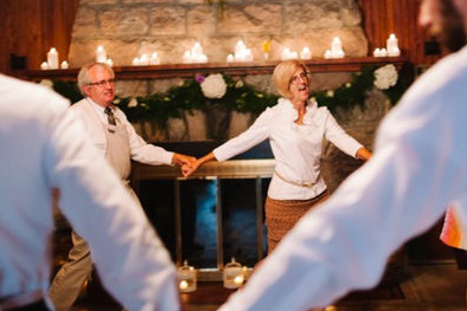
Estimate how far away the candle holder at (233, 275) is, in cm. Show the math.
Edges: (233, 256), (233, 289)
True span: about 26.4 cm
Apparent span = 289 - 256 = 33 px
Focal length: about 550 px
Distance from the camera = focal length * true span / apparent span = 550 * 26.4 / 33 = 440.0 cm
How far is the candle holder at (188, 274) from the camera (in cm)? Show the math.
Edges: (186, 260), (188, 292)
True span: about 25.9 cm
Apparent span = sqrt((188 - 186)^2 + (292 - 260)^2) = 32 px
Distance from the camera = focal length * true span / apparent span = 550 * 25.9 / 32 = 445.2 cm
